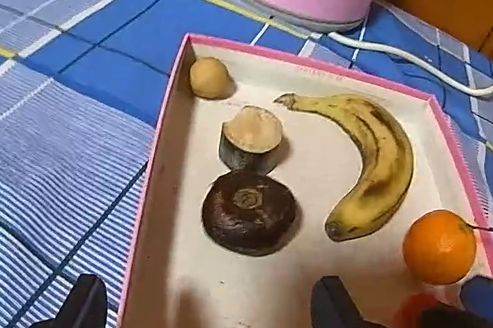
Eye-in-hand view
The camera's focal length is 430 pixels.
Jaw opening for the dark brown round fruit at column 247, row 207?
[A] 3 cm [B] 2 cm [C] 4 cm [D] 1 cm
[C]
From this vantage point, how far off is the dark brown round fruit at column 247, row 207?
[A] 9 cm [B] 19 cm [C] 39 cm
[B]
Checking: how far is the orange at column 441, row 244 from my camera right now?
[A] 9 cm [B] 19 cm
[B]
